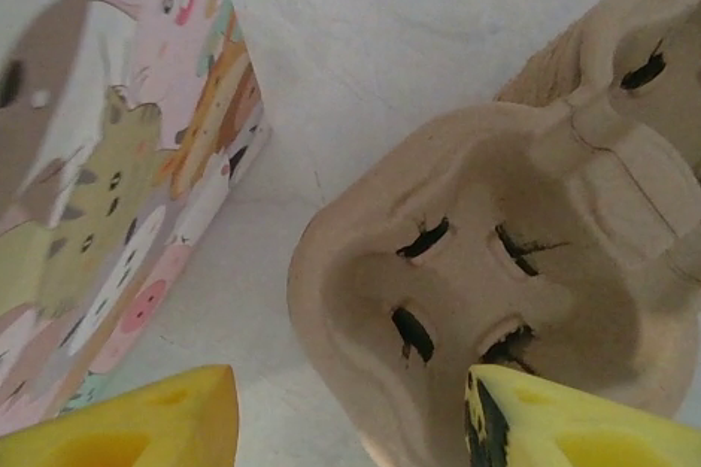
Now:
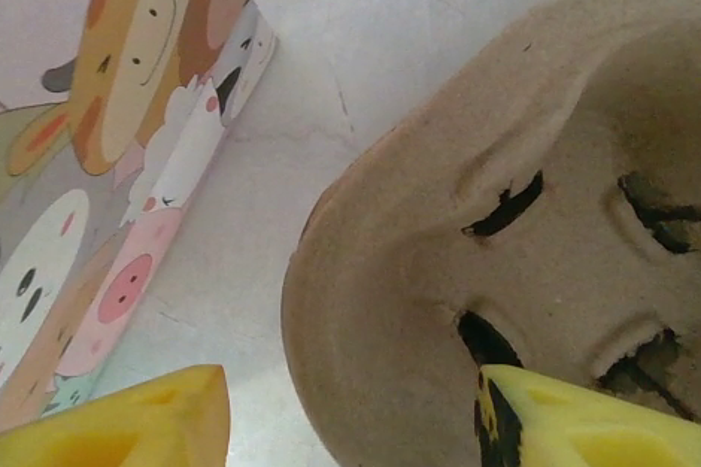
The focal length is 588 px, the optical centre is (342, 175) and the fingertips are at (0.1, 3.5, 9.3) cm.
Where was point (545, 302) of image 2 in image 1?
[449, 304]
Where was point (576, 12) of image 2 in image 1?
[454, 121]
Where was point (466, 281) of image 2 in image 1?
[398, 287]
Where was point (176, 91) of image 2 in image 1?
[212, 156]
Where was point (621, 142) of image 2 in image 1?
[496, 203]
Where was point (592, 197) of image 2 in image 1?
[480, 238]
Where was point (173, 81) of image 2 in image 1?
[213, 148]
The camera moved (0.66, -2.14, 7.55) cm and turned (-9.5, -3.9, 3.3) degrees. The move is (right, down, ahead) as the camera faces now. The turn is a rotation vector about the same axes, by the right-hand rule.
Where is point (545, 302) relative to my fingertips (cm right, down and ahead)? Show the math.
In image 1: (449, 304)
Lens distortion: small
Corrected for the turn = (449, 304) rotated by (9.5, 3.9, -3.3) degrees = (493, 198)
Disparity in y = 198 - 302 = -104 px
Pixels from centre = 198 - 175 = 23 px
Depth = (focal length × move down - pixels from centre × move ahead) / disparity = (588 × (-2.14) - 23 × 7.55) / (-104) = (-1258.32 - 173.65) / (-104) = -1431.97 / (-104) = 13.8 cm
Right of the camera = (x - centre x) × depth / focal length = (545 - 342) × 13.8 / 588 = 4.8 cm
Down from the camera = (y - centre y) × depth / focal length = (302 - 175) × 13.8 / 588 = 3.0 cm
From the fingertips = (right, down, depth) - fingertips = (4.8, 3.0, 13.8) - (0.1, 3.5, 9.3) = (4.7, -0.5, 4.5) cm
Between the fingers? no
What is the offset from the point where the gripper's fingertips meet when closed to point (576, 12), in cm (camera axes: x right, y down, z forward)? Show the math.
In image 1: (454, 121)
Lens distortion: small
Corrected for the turn = (454, 121) rotated by (9.5, 3.9, -3.3) degrees = (494, 11)
Disparity in x = 494 - 576 = -82 px
Pixels from centre = 494 - 342 = 152 px
Depth = (focal length × move right - pixels from centre × move ahead) / disparity = (588 × 0.66 - 152 × 7.55) / (-82) = (388.08 - 1147.6) / (-82) = -759.52 / (-82) = 9.3 cm
Right of the camera = (x - centre x) × depth / focal length = (576 - 342) × 9.3 / 588 = 3.7 cm
Down from the camera = (y - centre y) × depth / focal length = (12 - 175) × 9.3 / 588 = -2.6 cm
From the fingertips = (right, down, depth) - fingertips = (3.7, -2.6, 9.3) - (0.1, 3.5, 9.3) = (3.6, -6.1, 0.0) cm
Between the fingers? no
